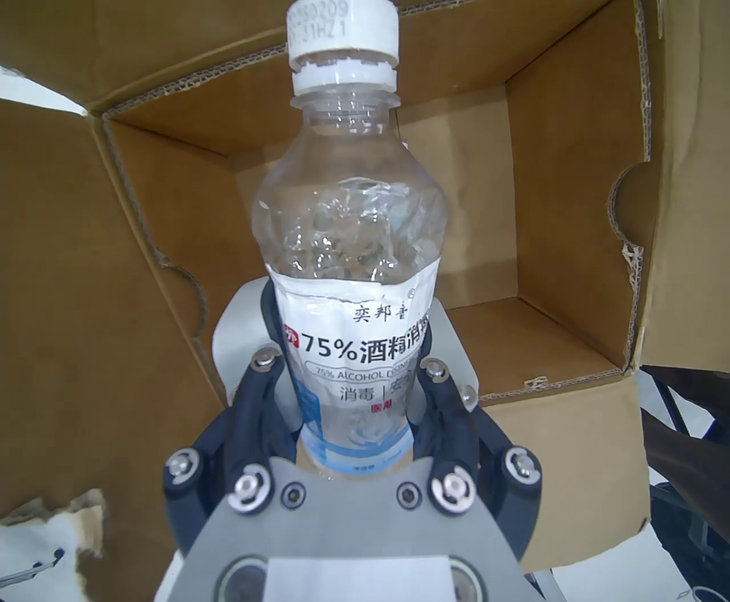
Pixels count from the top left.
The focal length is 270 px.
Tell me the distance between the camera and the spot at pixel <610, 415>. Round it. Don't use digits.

eighteen centimetres

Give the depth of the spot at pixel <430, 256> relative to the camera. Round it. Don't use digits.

eight centimetres

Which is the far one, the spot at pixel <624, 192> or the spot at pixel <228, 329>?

the spot at pixel <624, 192>

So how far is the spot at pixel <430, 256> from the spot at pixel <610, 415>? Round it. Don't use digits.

twenty centimetres

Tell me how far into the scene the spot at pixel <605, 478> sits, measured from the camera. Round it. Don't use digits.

eighteen centimetres

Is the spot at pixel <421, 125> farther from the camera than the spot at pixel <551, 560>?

yes

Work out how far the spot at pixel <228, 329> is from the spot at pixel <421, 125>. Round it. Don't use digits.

twenty-eight centimetres

